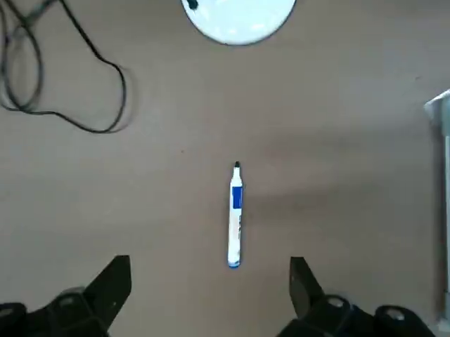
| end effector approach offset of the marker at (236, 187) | 19cm |
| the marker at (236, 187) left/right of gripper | Right |
